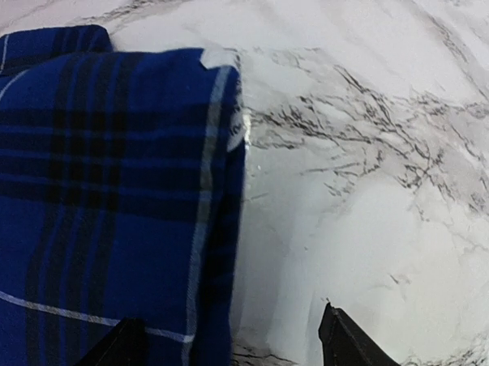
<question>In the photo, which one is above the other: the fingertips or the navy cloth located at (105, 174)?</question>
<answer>The navy cloth located at (105, 174)</answer>
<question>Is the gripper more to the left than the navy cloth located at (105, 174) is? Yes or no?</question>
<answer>No</answer>
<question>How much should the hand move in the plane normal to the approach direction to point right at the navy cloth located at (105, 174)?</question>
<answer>Left 45 mm, up 50 mm</answer>
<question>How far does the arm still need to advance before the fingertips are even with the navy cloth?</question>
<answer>32 mm</answer>
